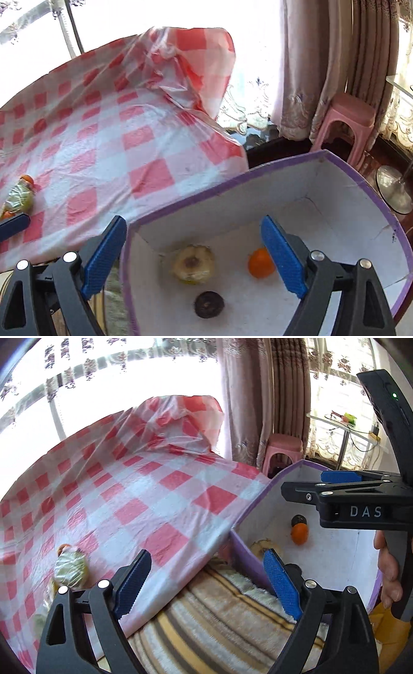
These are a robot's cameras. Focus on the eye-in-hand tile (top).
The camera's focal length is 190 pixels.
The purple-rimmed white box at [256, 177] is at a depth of 242 mm.
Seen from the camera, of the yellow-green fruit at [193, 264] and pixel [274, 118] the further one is pixel [274, 118].
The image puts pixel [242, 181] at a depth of 237 mm.
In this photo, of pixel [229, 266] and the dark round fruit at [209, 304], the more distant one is pixel [229, 266].
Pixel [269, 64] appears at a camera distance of 895 mm.
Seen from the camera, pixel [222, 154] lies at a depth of 262 mm.
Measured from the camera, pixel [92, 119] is 415 mm away.
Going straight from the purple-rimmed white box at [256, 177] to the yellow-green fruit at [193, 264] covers 144 mm.
